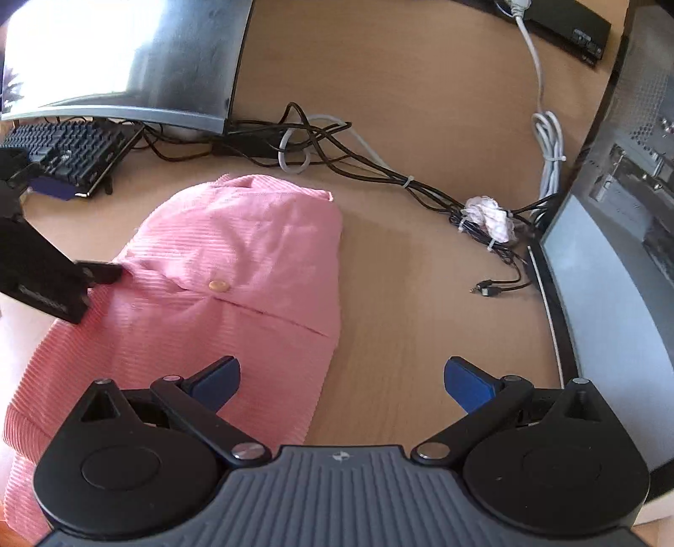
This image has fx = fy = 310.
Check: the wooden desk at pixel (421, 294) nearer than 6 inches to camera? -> No
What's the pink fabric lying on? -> the wooden desk
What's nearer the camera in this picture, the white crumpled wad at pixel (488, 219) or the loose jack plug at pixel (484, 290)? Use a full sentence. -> Between the white crumpled wad at pixel (488, 219) and the loose jack plug at pixel (484, 290), the one more in the foreground is the loose jack plug.
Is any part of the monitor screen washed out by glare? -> yes, the left part
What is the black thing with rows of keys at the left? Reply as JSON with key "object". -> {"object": "keyboard"}
